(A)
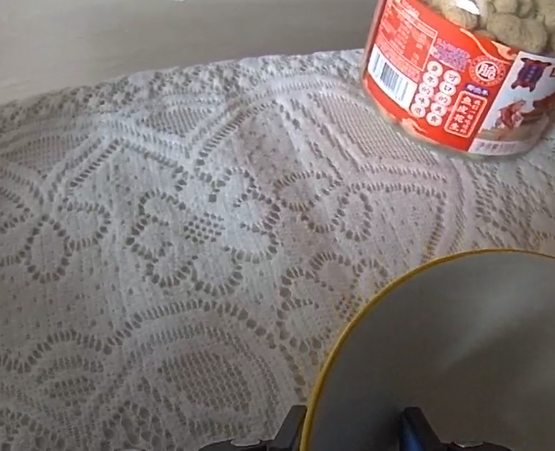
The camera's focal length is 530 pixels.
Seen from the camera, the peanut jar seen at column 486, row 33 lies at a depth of 23 centimetres.
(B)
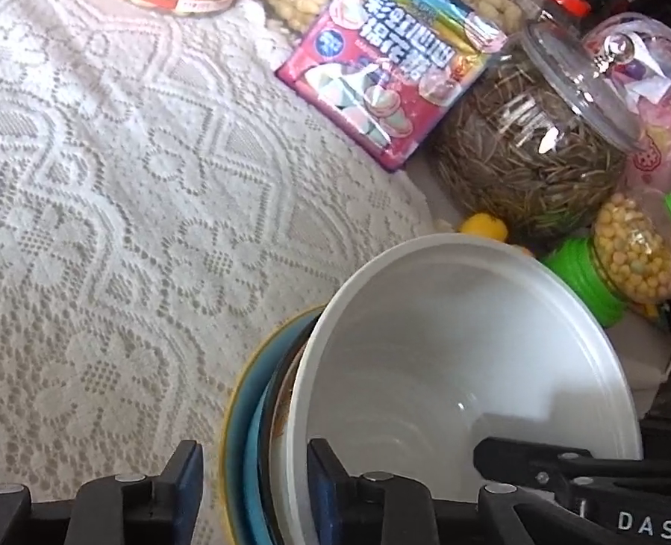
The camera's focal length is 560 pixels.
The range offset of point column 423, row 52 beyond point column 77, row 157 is 10 centimetres.
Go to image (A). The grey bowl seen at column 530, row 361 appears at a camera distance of 16 centimetres.
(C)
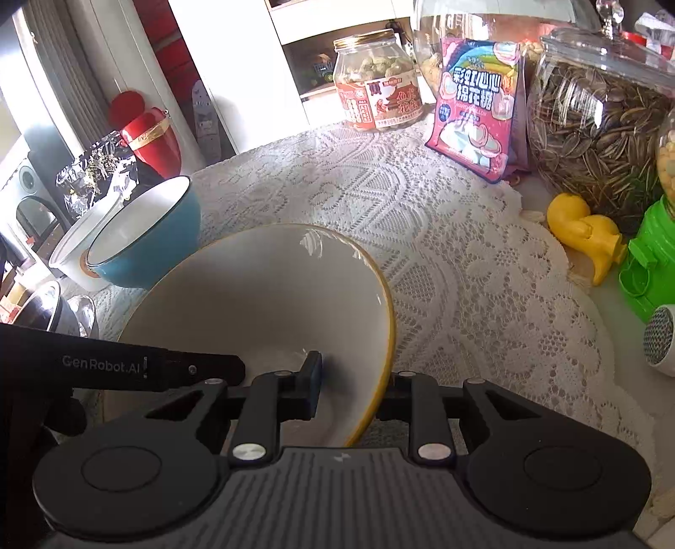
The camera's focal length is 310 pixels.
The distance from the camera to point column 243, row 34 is 112 centimetres.
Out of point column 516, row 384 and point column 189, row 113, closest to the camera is point column 516, row 384.
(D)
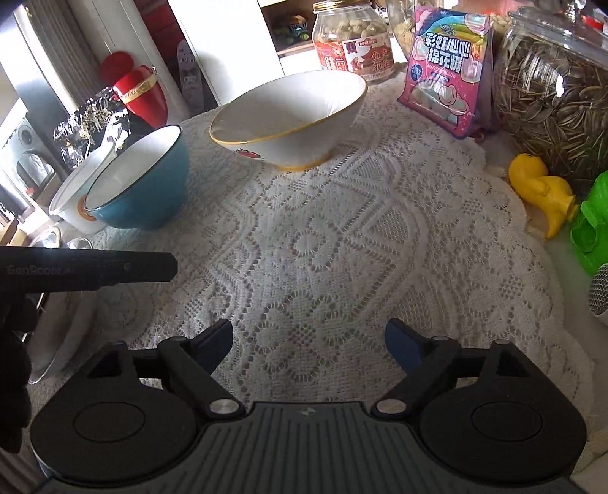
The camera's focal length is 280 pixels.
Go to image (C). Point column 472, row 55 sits 23 centimetres from the camera.
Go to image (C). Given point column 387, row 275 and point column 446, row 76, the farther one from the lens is point column 446, row 76.
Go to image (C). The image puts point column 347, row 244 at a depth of 13 centimetres.
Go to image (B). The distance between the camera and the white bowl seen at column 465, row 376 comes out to 21 centimetres.
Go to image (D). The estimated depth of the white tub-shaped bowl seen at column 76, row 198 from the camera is 27 centimetres.
